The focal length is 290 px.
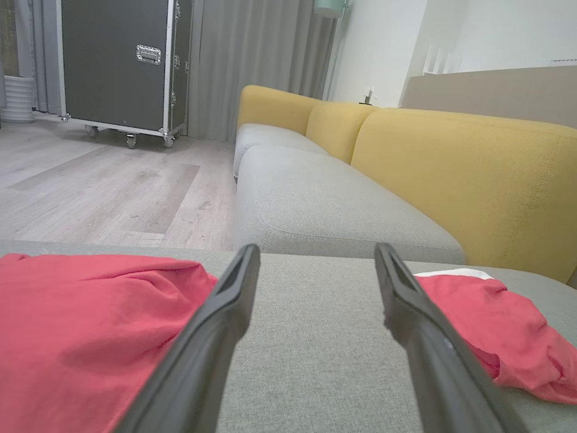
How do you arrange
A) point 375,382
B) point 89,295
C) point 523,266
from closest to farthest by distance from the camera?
point 89,295, point 375,382, point 523,266

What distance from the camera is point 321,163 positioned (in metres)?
1.28

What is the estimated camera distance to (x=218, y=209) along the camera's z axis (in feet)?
5.01

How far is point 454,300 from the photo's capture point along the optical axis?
0.920ft

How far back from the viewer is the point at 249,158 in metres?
1.27

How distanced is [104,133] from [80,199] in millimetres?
1653

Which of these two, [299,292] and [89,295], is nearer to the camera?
[89,295]

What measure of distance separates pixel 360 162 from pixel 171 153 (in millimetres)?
1632

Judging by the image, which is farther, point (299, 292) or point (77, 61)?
point (77, 61)

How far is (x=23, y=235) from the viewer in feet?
3.36

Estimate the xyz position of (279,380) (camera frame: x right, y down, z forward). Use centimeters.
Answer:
(-0.6, 12.2, 21.4)

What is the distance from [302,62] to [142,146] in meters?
1.97

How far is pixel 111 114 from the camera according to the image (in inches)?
89.63

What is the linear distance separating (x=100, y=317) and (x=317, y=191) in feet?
2.22

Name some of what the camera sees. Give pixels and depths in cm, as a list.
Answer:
- black wheeled case (116,67): 217.6 cm

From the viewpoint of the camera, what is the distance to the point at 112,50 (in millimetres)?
2132

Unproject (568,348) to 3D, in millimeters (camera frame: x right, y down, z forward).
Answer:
(263, 124, 240)

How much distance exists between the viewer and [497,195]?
70.4 centimetres
